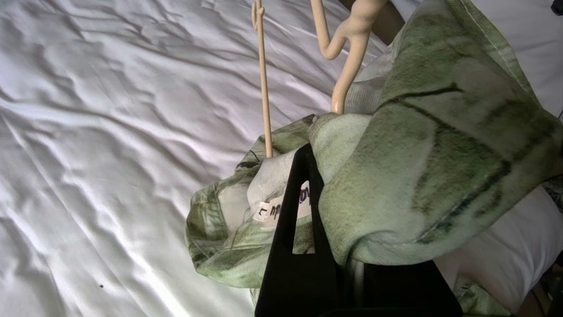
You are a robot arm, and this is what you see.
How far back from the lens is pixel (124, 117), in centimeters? 43.1 cm
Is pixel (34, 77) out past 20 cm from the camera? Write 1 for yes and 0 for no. 1
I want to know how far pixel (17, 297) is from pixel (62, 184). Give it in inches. 4.6 in
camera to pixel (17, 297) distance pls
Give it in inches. 12.5 in
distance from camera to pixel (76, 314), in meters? 0.319 m
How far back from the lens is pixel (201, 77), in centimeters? 48.1 cm
